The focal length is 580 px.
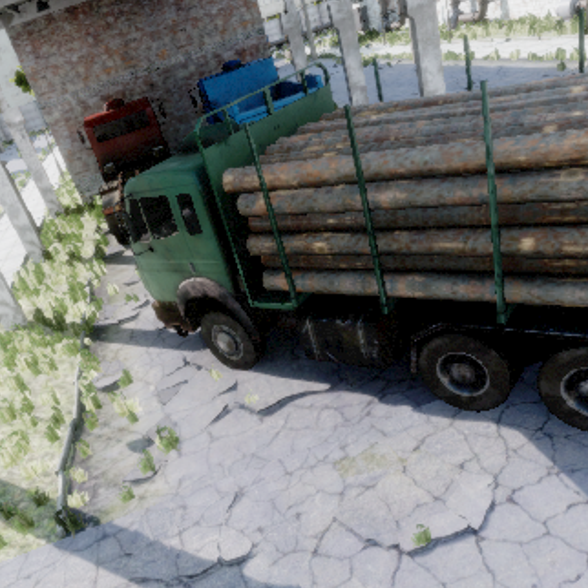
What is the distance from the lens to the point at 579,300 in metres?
6.30

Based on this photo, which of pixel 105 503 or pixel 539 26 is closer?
pixel 105 503

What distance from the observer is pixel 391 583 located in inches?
232

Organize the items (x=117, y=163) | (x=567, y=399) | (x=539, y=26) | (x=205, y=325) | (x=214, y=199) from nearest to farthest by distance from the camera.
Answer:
1. (x=567, y=399)
2. (x=214, y=199)
3. (x=205, y=325)
4. (x=117, y=163)
5. (x=539, y=26)

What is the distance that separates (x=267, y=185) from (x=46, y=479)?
592 cm

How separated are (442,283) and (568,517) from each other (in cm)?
294

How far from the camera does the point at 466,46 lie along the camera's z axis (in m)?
9.01

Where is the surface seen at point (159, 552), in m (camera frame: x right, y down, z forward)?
(-1.73, 3.33, 7.02)

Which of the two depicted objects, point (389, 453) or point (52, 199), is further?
point (52, 199)

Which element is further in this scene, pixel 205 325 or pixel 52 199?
pixel 52 199

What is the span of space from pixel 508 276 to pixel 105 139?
21.6 meters

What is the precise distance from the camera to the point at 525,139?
19.7 feet

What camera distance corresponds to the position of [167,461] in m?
8.77

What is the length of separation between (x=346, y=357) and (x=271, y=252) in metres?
1.87

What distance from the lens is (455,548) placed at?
6.12 meters

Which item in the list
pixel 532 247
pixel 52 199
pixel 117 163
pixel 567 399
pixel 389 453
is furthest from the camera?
pixel 52 199

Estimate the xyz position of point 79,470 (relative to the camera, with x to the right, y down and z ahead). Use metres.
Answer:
(-3.43, 2.82, 8.82)

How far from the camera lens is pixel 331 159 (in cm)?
731

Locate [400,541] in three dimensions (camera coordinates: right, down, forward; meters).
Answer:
(1.20, 2.80, 6.31)

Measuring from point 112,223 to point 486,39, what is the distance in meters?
28.4

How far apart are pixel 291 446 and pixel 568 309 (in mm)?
4046

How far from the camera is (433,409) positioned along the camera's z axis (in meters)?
8.34

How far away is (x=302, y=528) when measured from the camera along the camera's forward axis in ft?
22.6
